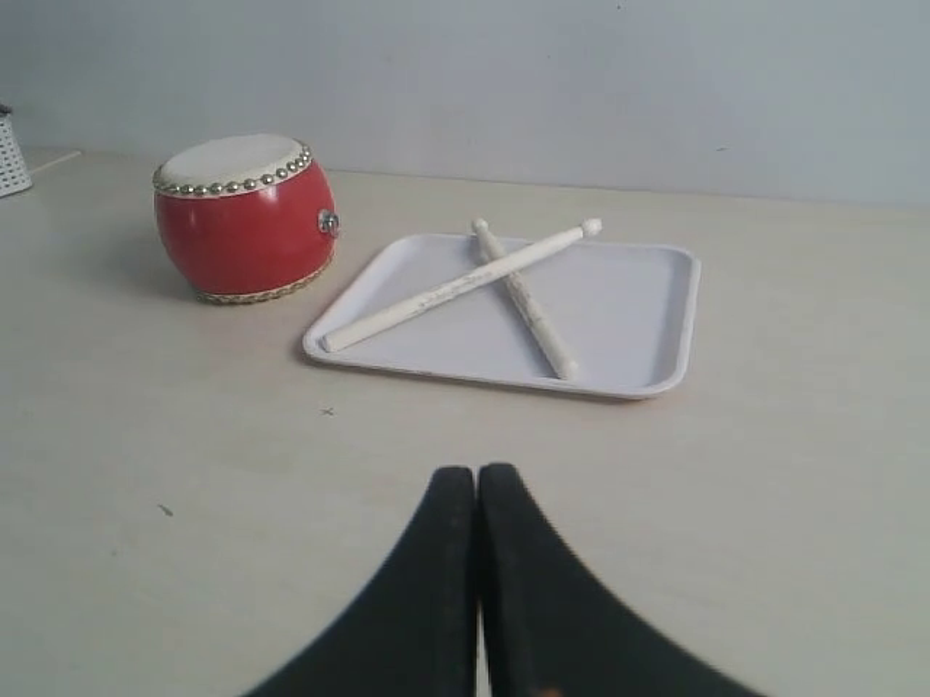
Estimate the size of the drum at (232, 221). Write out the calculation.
Real size ≈ 13.7 cm
Edges: (162, 239), (331, 197)
Size in the image = √((331 − 162)² + (239 − 197)²) = 174 px
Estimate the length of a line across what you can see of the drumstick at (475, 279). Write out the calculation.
Real size ≈ 23.3 cm
Edges: (322, 346), (600, 225)
Size in the image = √((600 − 322)² + (346 − 225)²) = 303 px
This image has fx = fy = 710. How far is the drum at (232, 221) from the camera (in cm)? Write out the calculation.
Distance from the camera = focal length × real size ÷ size in the image = 710 × 13.7 ÷ 174 = 55.9 cm
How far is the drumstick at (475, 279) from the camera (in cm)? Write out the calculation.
Distance from the camera = focal length × real size ÷ size in the image = 710 × 23.3 ÷ 303 = 54.6 cm
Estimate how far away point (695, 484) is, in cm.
37.4
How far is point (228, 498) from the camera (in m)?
0.40
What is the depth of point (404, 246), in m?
0.64
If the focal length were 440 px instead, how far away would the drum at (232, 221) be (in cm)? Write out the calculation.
Distance from the camera = focal length × real size ÷ size in the image = 440 × 13.7 ÷ 174 = 34.6 cm
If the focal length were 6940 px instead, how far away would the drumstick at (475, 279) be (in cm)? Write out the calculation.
Distance from the camera = focal length × real size ÷ size in the image = 6940 × 23.3 ÷ 303 = 533.7 cm
